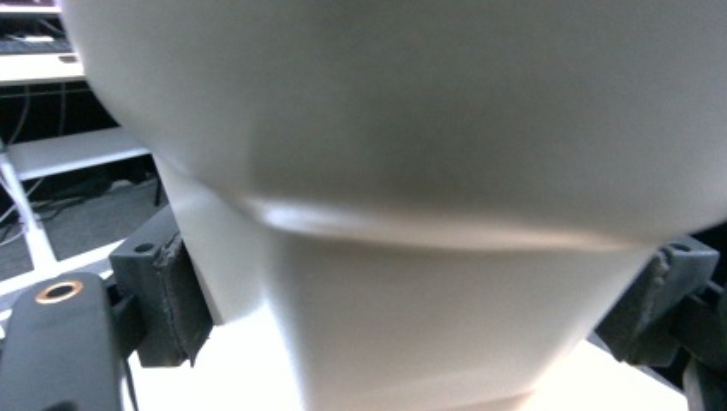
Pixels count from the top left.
> How much more distant than the surface at <78, 250> is the surface at <115, 197>?
Just about 36 centimeters.
> How much more distant than the surface at <40, 144> is the surface at <78, 189>?
Just about 27 centimeters.
> How much more distant than the surface at <42, 245> is the surface at <114, 192>?
Just about 46 centimeters.
> How far is the surface at <43, 166> from where the picture was taken?
Estimated at 147 centimeters.
